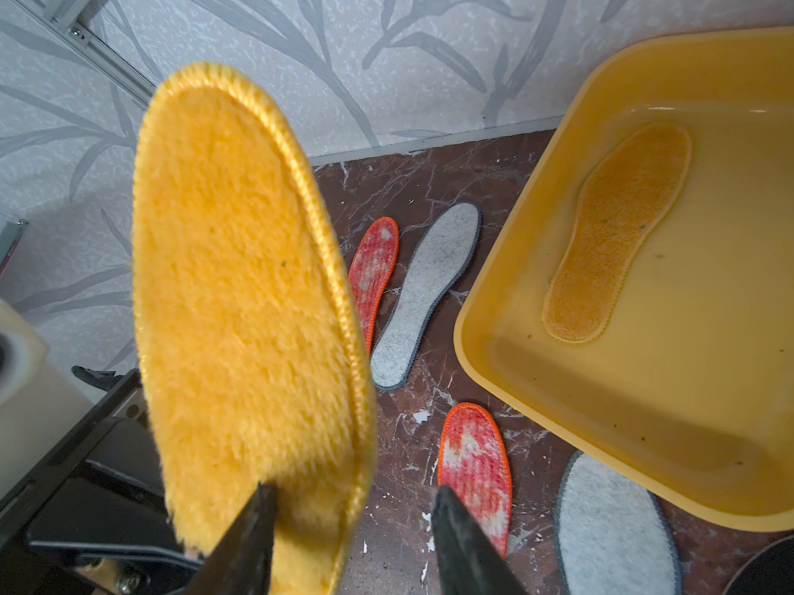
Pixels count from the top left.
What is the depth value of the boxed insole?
0.346 m
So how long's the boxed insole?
0.240 m
